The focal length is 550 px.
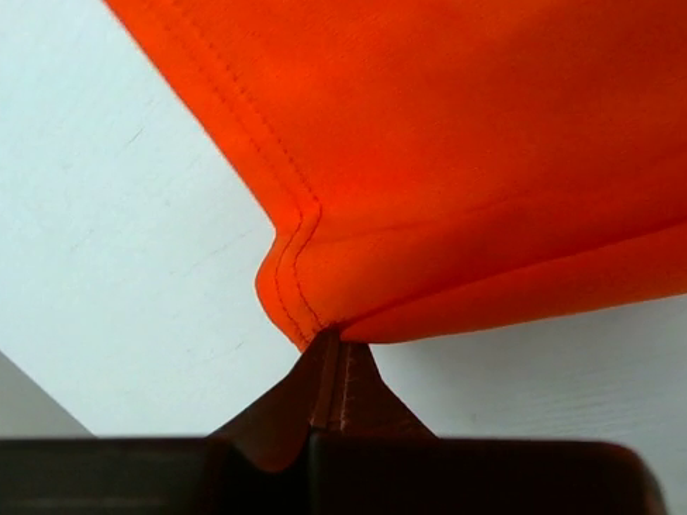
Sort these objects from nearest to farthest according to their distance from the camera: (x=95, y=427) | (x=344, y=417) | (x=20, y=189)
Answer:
(x=344, y=417), (x=20, y=189), (x=95, y=427)

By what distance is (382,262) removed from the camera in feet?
0.503

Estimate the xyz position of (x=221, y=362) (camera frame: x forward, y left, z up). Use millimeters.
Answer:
(222, 49, -42)

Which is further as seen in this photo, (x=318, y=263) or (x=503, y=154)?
(x=318, y=263)

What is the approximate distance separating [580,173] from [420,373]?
0.083 meters

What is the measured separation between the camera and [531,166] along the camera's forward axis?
0.131m

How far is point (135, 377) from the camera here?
25.7cm

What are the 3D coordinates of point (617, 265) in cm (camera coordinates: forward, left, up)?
(12.9, -6.5, -0.2)

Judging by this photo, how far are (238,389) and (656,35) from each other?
18.8 cm

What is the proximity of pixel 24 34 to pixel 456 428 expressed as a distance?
183 mm

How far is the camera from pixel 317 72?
141mm

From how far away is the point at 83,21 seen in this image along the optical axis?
0.155m

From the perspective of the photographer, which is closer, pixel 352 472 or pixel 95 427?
pixel 352 472

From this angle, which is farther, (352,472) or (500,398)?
(500,398)

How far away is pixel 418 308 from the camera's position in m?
0.153

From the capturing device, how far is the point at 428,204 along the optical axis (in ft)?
0.477

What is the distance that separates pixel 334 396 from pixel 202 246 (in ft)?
0.343

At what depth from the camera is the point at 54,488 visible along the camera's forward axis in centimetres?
3.3

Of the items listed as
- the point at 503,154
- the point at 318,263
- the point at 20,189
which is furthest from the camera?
the point at 20,189

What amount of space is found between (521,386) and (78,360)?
0.695 feet

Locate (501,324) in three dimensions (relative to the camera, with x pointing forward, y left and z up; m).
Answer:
(0.148, -0.043, -0.018)

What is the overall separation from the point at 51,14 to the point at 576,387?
0.598 feet

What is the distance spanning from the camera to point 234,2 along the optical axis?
5.42 inches
